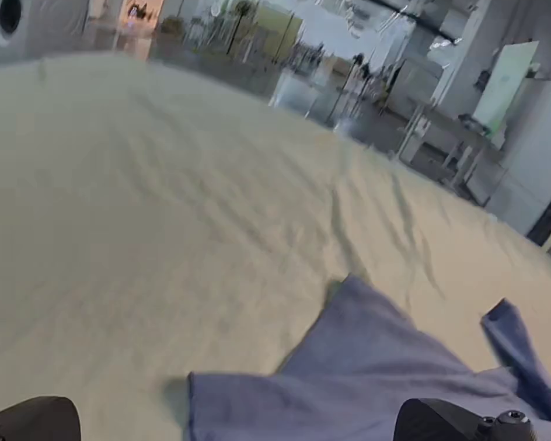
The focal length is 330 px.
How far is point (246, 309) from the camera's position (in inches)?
11.89

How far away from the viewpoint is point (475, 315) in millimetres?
478

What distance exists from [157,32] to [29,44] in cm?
500.8

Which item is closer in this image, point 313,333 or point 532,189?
point 313,333

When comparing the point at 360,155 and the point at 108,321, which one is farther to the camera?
the point at 360,155

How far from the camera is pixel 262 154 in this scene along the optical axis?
648mm

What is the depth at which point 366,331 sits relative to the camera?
33.1cm

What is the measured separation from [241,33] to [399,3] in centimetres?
358.2

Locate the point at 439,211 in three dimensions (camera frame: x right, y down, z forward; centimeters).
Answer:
(45.5, -3.1, 85.9)

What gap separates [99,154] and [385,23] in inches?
300.49

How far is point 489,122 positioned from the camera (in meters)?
3.537

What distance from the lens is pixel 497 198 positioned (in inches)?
127.45

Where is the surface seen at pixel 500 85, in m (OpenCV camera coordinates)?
(2.949, -1.780, 3.515)

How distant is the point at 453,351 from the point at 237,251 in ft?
1.012

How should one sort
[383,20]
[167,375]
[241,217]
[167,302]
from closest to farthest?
[167,375]
[167,302]
[241,217]
[383,20]

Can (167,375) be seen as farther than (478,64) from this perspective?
No

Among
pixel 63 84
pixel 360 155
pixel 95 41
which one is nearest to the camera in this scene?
pixel 63 84

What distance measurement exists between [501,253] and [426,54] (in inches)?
279.08

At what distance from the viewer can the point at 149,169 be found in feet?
1.455

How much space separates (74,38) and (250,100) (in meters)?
2.116

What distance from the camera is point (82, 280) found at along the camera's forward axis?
25.1 cm

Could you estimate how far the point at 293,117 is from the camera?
1.055 meters

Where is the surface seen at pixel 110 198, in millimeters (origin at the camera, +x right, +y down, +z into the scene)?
(-192, -28, 356)
